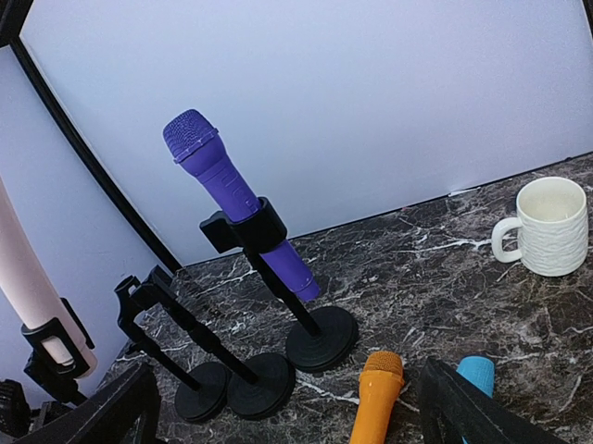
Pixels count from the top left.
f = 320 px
Q1. Which of the two, the purple microphone at (227, 190) or the back stand at (321, 338), is further from the camera? Format: JSON
A1. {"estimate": "back stand"}

Q2. Determine whether the point at (107, 106) or the point at (472, 313) is closer to the camera. Format: JSON
A2. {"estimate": "point at (472, 313)"}

Q3. The purple microphone at (227, 190) is how far from the back stand at (321, 338) in inches? Format: JSON
A3. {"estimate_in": 9.8}

Q4. Give the 3D distance separating the point at (188, 117) and the point at (323, 196). In inches, please. Format: JSON
A4. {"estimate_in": 17.3}

Q5. Is the point at (425, 259) more in the foreground than the point at (114, 363)? Format: JSON
A5. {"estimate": true}

Q6. Distance of the point at (323, 196) from the lens in inches? Format: JSON
A6. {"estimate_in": 26.2}

Q7. i need the depth for the point at (188, 117)
In inches, please. Format: JSON
A7. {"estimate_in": 10.2}

